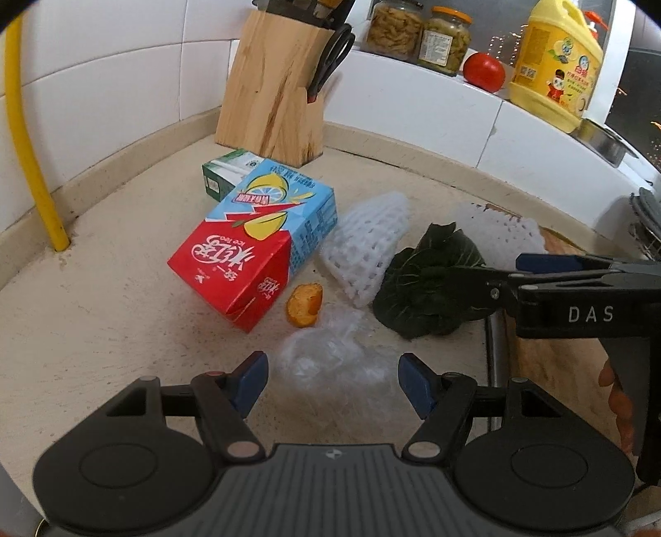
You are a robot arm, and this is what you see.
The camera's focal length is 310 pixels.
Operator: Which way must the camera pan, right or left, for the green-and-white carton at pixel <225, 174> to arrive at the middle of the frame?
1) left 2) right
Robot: 1
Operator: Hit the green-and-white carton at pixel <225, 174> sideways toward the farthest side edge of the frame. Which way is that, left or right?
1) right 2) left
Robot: 1
